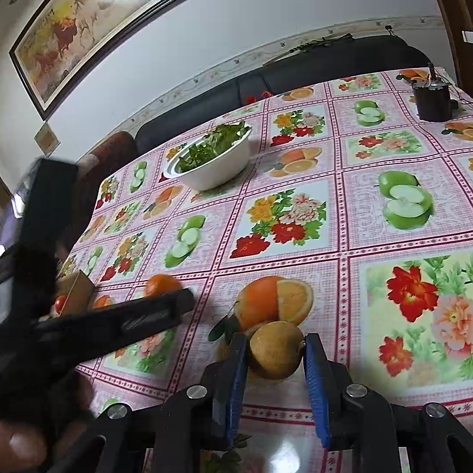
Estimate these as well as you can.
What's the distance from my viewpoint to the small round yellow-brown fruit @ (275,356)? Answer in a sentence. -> Seen from the camera, the small round yellow-brown fruit @ (275,356) lies at a depth of 10.9 centimetres.
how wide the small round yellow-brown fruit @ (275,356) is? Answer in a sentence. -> From the image, the width of the small round yellow-brown fruit @ (275,356) is estimated at 2.3 centimetres.
